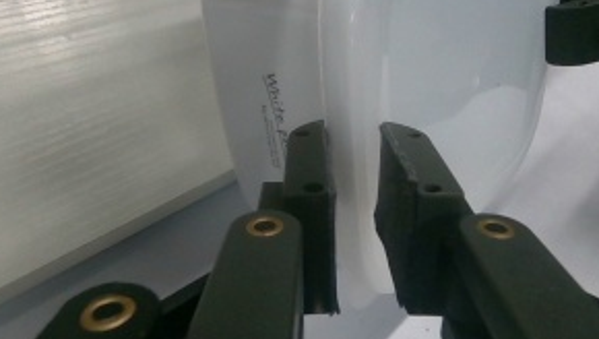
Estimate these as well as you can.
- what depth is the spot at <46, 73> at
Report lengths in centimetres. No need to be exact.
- 19 centimetres
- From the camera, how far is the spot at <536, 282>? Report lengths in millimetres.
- 61 millimetres
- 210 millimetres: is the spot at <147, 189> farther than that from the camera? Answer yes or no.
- no
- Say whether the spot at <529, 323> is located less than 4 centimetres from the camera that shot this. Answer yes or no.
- no
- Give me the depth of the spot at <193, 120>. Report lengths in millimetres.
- 191 millimetres
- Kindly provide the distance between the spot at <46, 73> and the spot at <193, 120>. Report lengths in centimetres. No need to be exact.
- 6 centimetres
